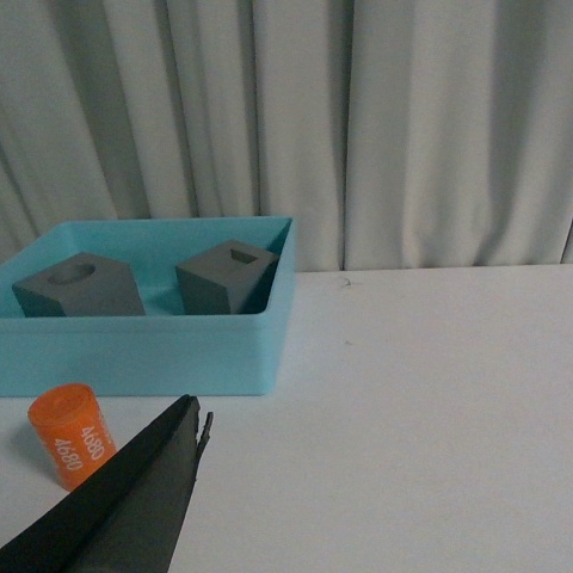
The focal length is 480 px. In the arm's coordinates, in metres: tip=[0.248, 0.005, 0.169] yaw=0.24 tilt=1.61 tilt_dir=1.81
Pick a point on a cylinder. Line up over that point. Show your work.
Cylinder: at (72, 432)
Spot straight below the gripper: below the image
Error right in the image ≈ -0.212 m
Error up in the image ≈ 0.188 m
Image right, in the arm's axes = (cos(yaw), sin(yaw)) = (cos(0.24), sin(0.24)) = (0.971, 0.238)
Image up, in the arm's axes = (-sin(yaw), cos(yaw)) = (-0.238, 0.971)
Move = error right · image right + error up · image up = -0.212 · (0.971, 0.238) + 0.188 · (-0.238, 0.971) = (-0.251, 0.132) m
New position = tip + move = (0.248, 0.005) + (-0.251, 0.132) = (-0.003, 0.137) m
Distance to move = √((-0.251)² + 0.132²) = 0.284 m
Lined up already (within 0.02 m)? 0.284 ≥ 0.02, so no
